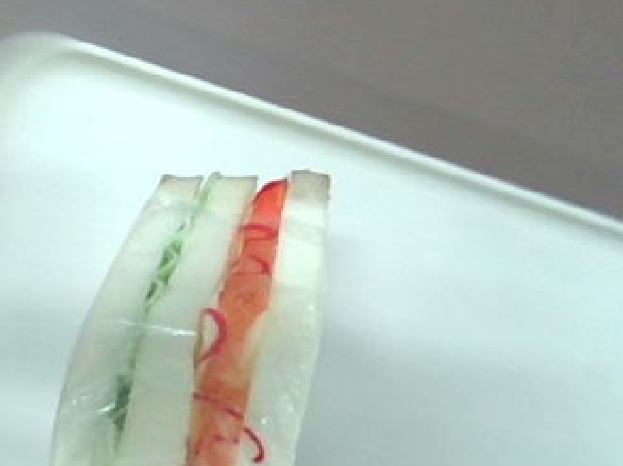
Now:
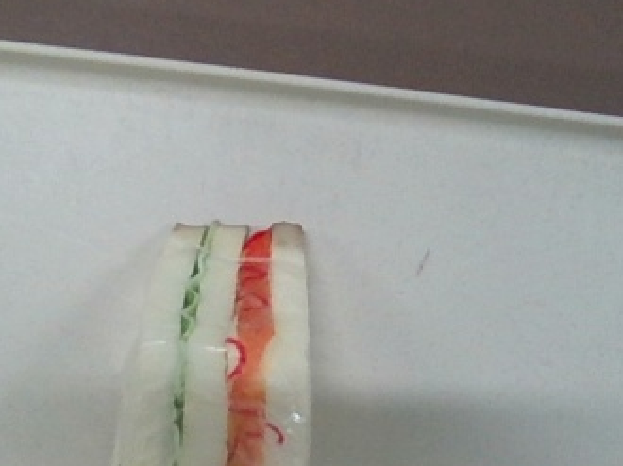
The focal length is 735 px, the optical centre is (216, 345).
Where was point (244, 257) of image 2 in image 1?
moved
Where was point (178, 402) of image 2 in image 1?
moved
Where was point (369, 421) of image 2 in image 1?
out of view
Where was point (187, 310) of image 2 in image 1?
moved
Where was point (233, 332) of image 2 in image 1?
moved
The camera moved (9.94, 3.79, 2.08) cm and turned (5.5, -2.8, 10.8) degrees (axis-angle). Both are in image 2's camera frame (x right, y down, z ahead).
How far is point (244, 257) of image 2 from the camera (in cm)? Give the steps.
Same point in image 1: it moved, so can't triangulate
Estimated depth ≈ 21.7 cm
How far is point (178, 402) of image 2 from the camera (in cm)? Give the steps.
Same point in image 1: it moved, so can't triangulate
Estimated depth ≈ 18.2 cm
